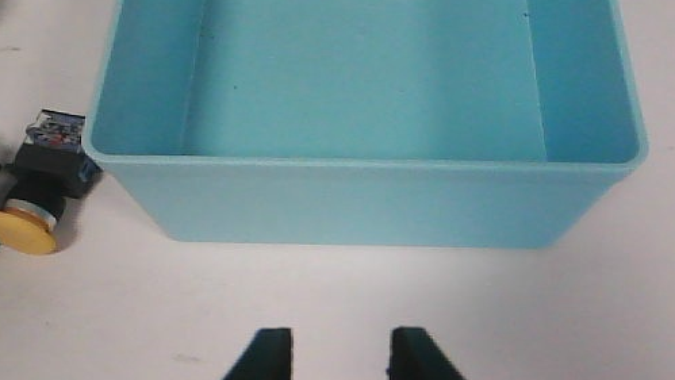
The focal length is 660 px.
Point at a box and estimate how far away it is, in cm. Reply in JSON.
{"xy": [329, 75], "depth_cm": 41.2}
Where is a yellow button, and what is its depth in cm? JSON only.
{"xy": [12, 227], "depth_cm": 34.2}
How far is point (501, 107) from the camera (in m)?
0.399
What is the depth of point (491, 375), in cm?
33.4
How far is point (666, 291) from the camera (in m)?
0.353
